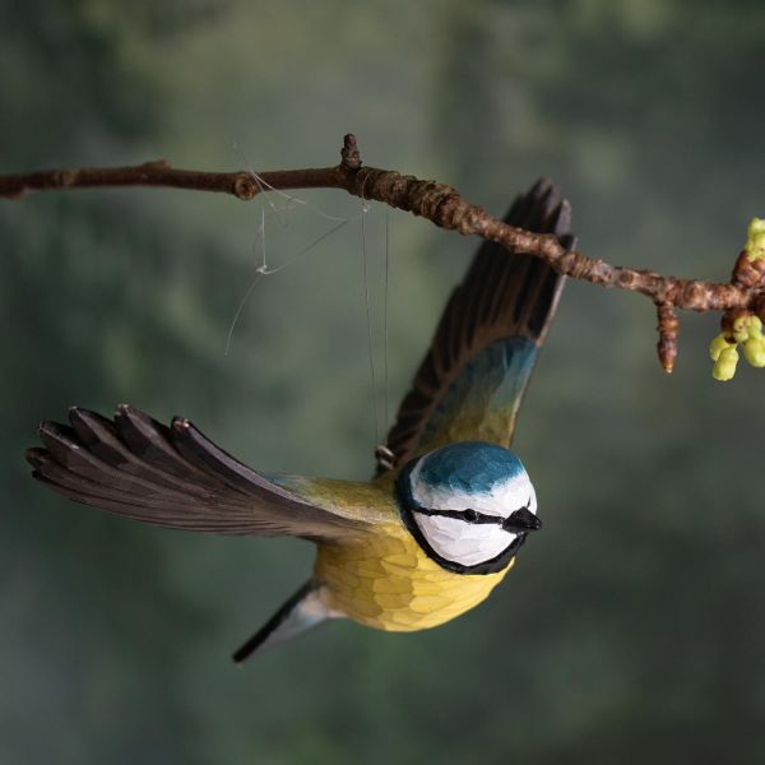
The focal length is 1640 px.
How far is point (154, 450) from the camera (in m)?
0.364
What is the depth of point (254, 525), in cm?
39.4
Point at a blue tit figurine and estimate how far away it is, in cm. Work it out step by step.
Position in the image: (383, 518)
Endpoints: (73, 499), (520, 399)
Span in pixels = √((520 − 73)² + (499 − 399)²) = 458 px
Actual span ≈ 11.5 cm
Distance = focal length × actual span / span in pixels = 1640 × 11.5 / 458 = 41.2 cm
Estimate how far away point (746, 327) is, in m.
0.366
